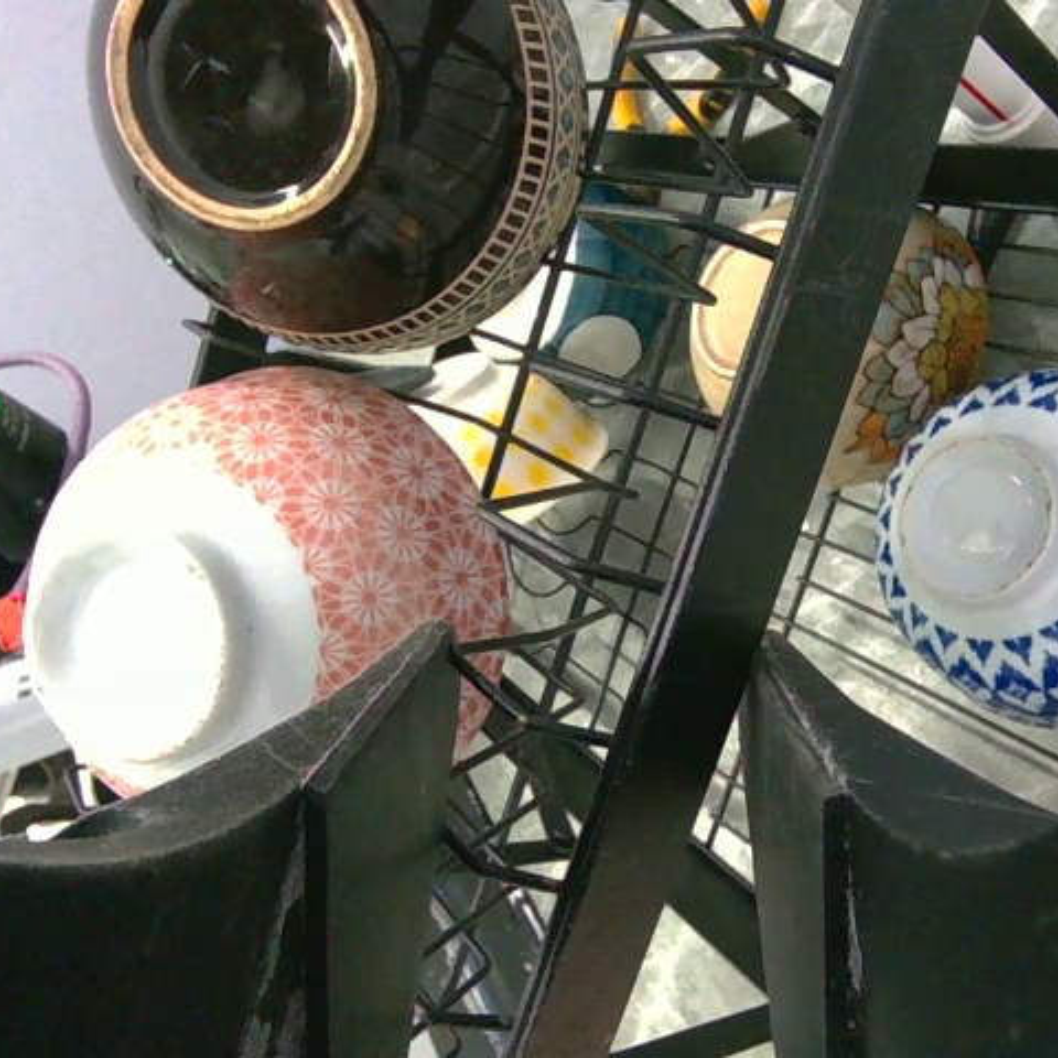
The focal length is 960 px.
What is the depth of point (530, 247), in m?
0.21
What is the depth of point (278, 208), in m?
0.18
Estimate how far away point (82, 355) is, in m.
0.74
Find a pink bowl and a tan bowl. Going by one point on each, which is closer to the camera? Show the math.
Pink bowl: at (265, 534), depth ≈ 19.2 cm
Tan bowl: at (920, 358), depth ≈ 32.3 cm
Depths: 19.2 < 32.3
Answer: pink bowl
